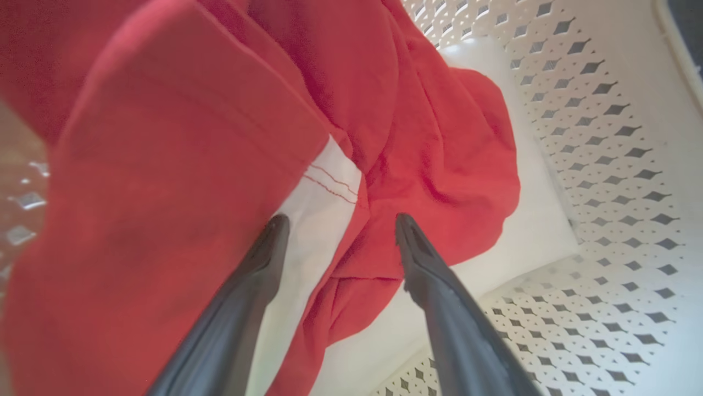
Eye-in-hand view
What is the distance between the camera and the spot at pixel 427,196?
6 inches
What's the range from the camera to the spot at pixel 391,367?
7 inches
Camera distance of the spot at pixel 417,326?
7 inches
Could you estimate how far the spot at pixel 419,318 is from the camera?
7 inches
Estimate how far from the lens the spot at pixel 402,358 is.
7 inches
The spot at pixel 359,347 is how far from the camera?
7 inches
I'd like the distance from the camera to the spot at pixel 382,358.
7 inches
